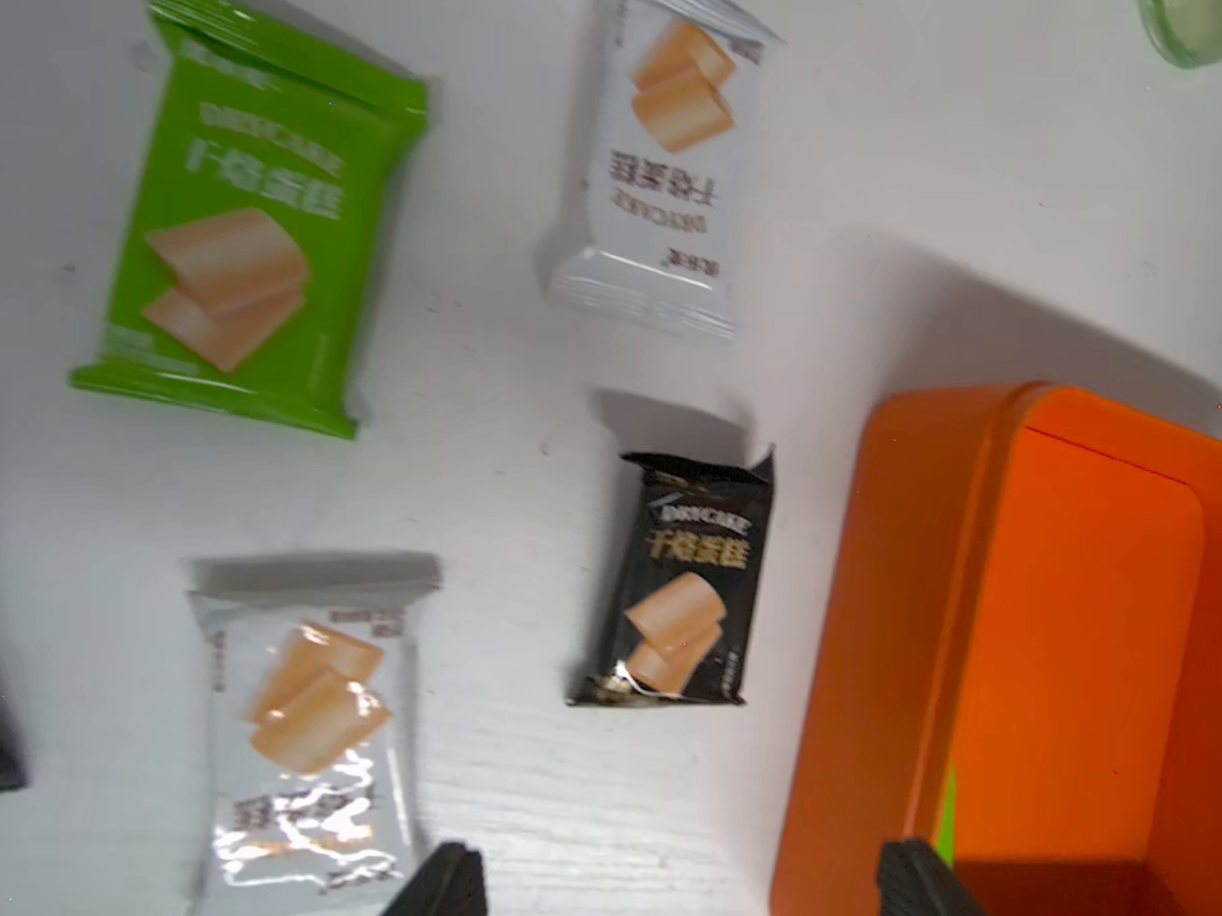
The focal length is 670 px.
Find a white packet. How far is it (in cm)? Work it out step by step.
Position in the image: (652, 270)
Opposite edges: (596, 129), (749, 150)
Span in the image = √((749 - 596)² + (150 - 129)²) = 154 px
Physical span ≈ 4.3 cm
Distance from the camera = focal length × physical span / span in the image = 670 × 4.3 / 154 = 18.7 cm
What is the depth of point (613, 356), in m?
0.191
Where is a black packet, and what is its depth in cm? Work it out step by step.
Position in the image: (672, 647)
Opposite edges: (656, 704), (693, 460)
Span in the image = √((693 - 656)² + (704 - 460)²) = 247 px
Physical span ≈ 6.4 cm
Distance from the camera = focal length × physical span / span in the image = 670 × 6.4 / 247 = 17.4 cm
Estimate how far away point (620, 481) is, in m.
0.194
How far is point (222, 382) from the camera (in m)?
0.144
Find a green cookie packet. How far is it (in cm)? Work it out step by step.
Position in the image: (288, 133)
Opposite edges: (217, 411), (290, 28)
Span in the image = √((290 - 217)² + (411 - 28)²) = 390 px
Physical span ≈ 8.0 cm
Distance from the camera = focal length × physical span / span in the image = 670 × 8.0 / 390 = 13.7 cm
